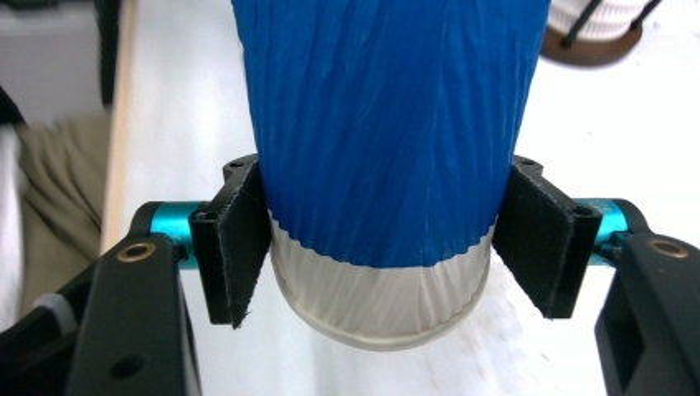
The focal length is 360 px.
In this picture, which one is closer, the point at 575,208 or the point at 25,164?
the point at 575,208

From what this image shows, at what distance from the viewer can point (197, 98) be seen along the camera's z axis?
0.768 feet

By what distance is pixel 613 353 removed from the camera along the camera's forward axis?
0.228 ft

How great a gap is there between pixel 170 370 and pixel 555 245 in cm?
7.8

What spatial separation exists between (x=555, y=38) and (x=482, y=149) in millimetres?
255

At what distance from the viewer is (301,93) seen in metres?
0.07

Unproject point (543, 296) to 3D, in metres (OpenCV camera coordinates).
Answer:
(0.046, 0.024, 0.085)

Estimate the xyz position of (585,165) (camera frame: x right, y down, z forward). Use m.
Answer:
(0.149, -0.020, 0.226)

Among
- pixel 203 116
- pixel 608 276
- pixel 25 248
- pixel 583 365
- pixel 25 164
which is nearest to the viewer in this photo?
pixel 583 365

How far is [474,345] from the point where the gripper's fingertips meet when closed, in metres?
0.10

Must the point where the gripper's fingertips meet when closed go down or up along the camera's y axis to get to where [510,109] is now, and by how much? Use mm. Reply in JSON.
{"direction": "up", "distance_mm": 24}

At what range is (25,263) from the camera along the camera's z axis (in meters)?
0.25

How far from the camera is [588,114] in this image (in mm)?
247

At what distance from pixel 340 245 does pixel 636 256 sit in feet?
0.18

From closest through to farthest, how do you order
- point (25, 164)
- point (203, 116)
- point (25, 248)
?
point (203, 116), point (25, 248), point (25, 164)

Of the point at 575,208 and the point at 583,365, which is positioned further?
the point at 583,365

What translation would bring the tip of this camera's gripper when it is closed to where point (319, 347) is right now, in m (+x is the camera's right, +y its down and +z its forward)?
(-0.023, 0.064, 0.056)

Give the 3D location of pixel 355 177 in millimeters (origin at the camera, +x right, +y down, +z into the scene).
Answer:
(1, -4, 70)

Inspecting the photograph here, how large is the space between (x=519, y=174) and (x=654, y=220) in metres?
0.18

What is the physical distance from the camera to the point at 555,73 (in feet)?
0.86

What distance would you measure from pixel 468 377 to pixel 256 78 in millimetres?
160

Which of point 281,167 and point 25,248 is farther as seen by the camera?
point 25,248

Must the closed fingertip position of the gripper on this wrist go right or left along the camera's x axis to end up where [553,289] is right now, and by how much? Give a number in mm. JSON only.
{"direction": "right", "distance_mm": 38}

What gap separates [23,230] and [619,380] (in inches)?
13.63

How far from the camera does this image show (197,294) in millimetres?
177

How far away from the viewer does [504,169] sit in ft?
0.27

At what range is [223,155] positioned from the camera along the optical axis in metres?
0.21
